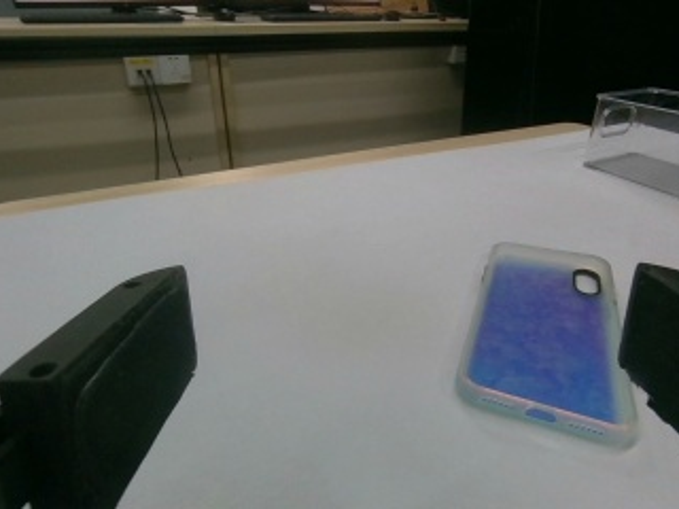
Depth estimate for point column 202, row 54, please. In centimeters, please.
135.0

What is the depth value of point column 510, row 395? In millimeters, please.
206

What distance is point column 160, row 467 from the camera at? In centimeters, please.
18.0

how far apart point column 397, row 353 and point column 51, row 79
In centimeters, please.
132.9

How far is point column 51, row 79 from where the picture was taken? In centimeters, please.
120.3

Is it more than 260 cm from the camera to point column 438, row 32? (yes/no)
No.

